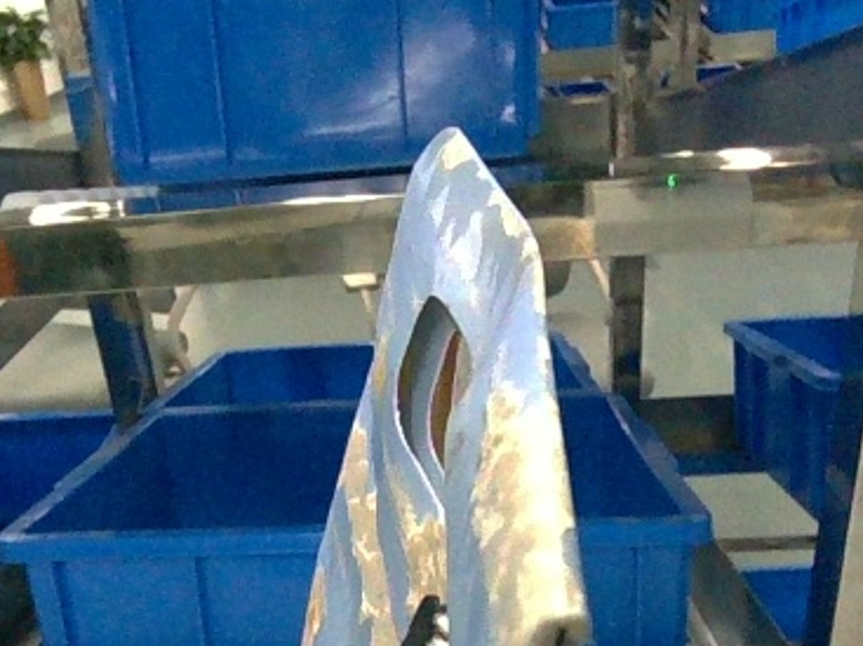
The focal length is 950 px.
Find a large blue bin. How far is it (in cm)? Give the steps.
Position in the image: (323, 45)
Opposite edges: (96, 66), (534, 27)
Size in pixels = sqrt((534 - 96)**2 + (66 - 27)**2) = 440 px
Physical size ~ 32.3 cm
Depth = focal length * physical size / size in pixels = 950 * 32.3 / 440 = 69.7 cm
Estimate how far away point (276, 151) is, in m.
0.716
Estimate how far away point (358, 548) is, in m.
0.153
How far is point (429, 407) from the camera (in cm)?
13.0
